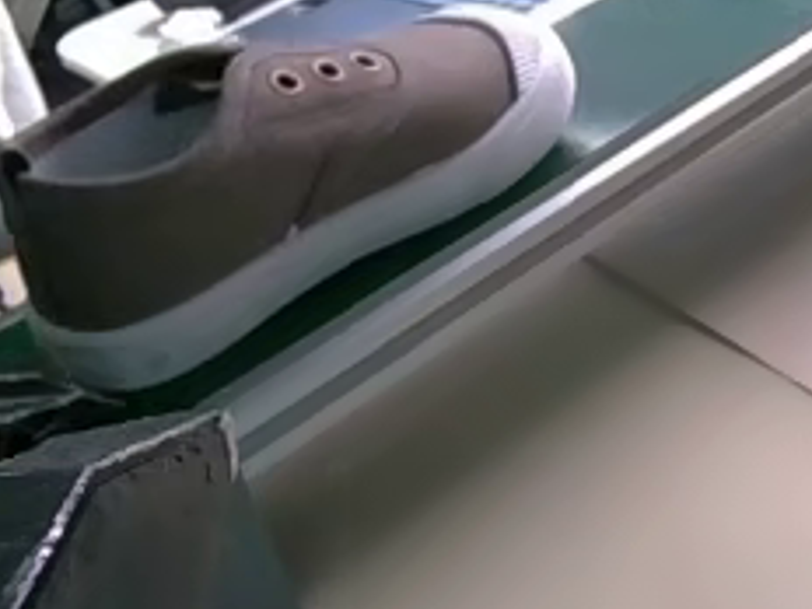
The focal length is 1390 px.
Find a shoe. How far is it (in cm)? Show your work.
Location: (278, 159)
Endpoints: (228, 43), (343, 266)
Size in pixels = sqrt((343 - 228)^2 + (266 - 43)^2) = 251 px
Real size ≈ 6.3 cm
Depth = focal length * real size / size in pixels = 1390 * 6.3 / 251 = 34.9 cm
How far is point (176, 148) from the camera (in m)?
0.339
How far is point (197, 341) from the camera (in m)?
0.337
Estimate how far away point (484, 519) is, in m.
0.351
